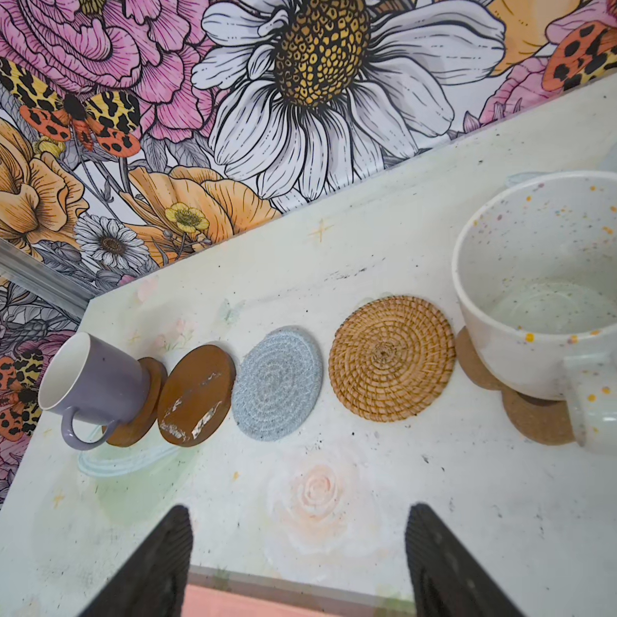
Which is nearest the camera out of the white mug at (573, 255) and the pale woven round coaster at (278, 382)?
Options: the white mug | the pale woven round coaster
=> the white mug
Tell me the width of the rattan coaster at (392, 358) in the real world.
Options: 10.4 cm | 1.0 cm | 4.8 cm | 2.2 cm
=> 10.4 cm
Compute the depth of the rattan coaster at (392, 358) in camera coordinates.
Options: 28.6 cm | 101.0 cm | 53.8 cm
=> 28.6 cm
